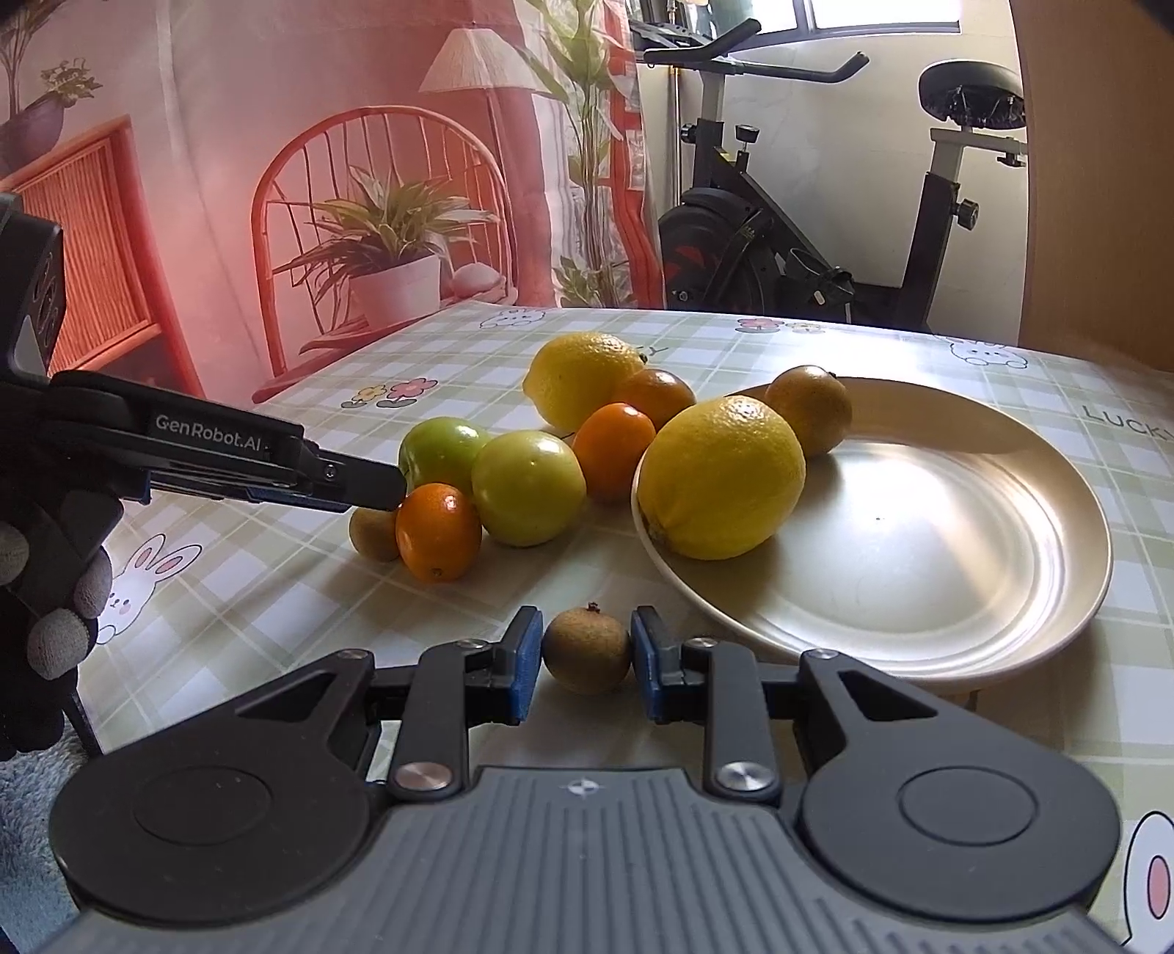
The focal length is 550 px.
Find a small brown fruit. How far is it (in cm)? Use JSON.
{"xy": [588, 652], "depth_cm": 12.6}
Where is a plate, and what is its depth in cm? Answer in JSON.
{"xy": [955, 588], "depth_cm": 15.4}
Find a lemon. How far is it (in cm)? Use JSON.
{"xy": [722, 478], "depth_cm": 16.4}
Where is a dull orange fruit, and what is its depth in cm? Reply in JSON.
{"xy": [808, 408], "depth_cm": 21.8}
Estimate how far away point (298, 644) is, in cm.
18.5
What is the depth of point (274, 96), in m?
0.479
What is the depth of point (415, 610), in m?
0.195
